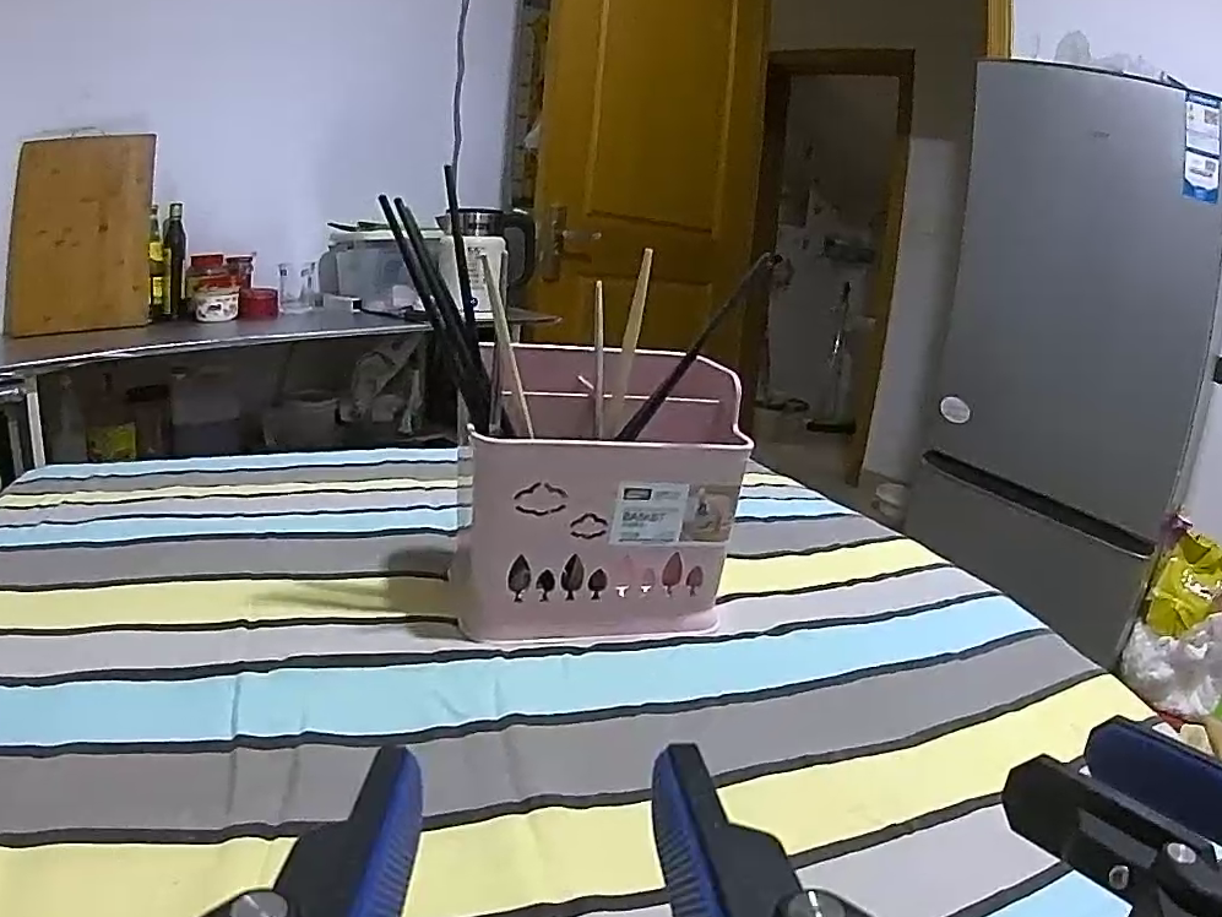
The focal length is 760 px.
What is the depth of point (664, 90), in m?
1.66
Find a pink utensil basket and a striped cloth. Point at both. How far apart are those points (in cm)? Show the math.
Pink utensil basket: at (580, 533), depth ≈ 37.6 cm
Striped cloth: at (97, 711), depth ≈ 29.5 cm
Gap in the image plane ≈ 23.4 cm
Depth gap = 37.6 − 29.5 = 8.1 cm
Straight-line distance = √(gap in the image plane² + depth gap²) = √(23.4² + 8.1²) = 24.8 cm
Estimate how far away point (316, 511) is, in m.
0.52
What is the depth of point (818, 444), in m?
3.67
